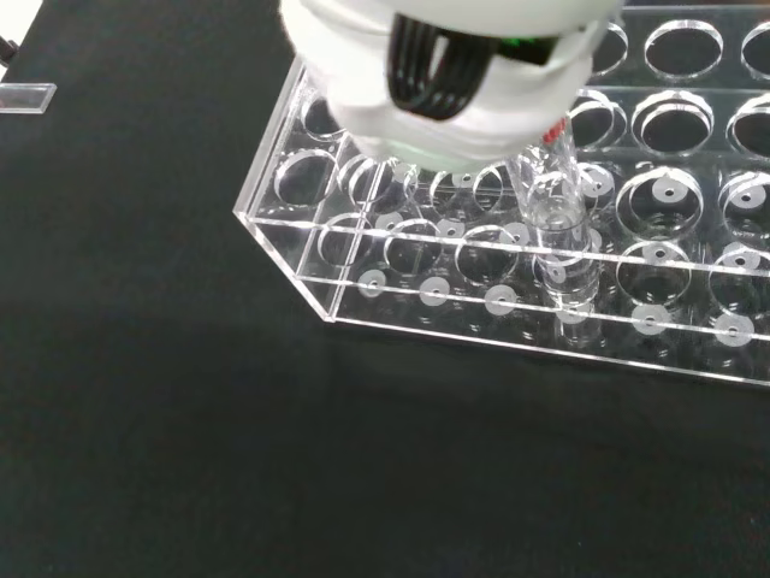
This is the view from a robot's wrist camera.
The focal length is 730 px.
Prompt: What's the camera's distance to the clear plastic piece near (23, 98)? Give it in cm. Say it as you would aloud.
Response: thirty-eight centimetres

